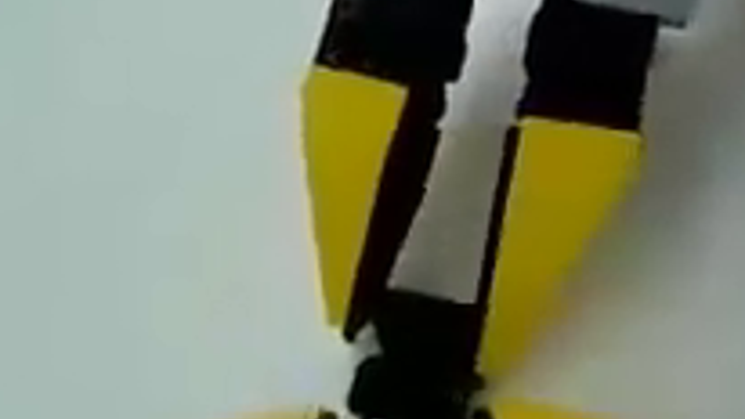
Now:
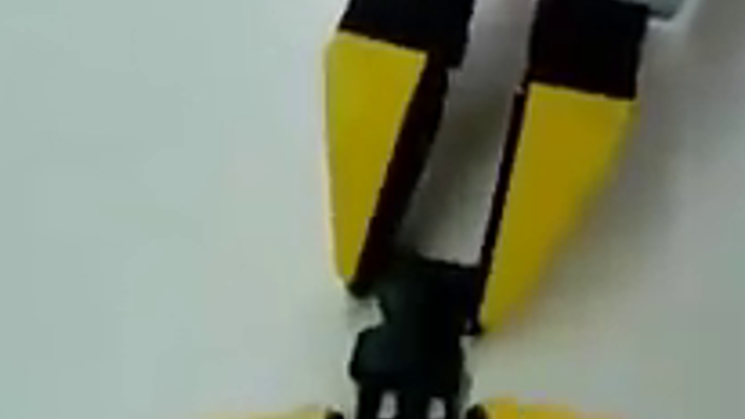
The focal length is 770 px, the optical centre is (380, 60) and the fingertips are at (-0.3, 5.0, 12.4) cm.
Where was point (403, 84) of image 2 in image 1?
[383, 124]
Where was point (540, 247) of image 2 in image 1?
[549, 274]
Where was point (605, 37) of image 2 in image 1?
[609, 54]
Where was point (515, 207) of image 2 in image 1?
[510, 247]
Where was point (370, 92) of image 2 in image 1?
[349, 134]
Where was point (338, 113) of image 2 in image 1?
[317, 158]
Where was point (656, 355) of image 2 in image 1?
[690, 360]
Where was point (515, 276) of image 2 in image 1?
[521, 307]
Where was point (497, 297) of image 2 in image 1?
[497, 339]
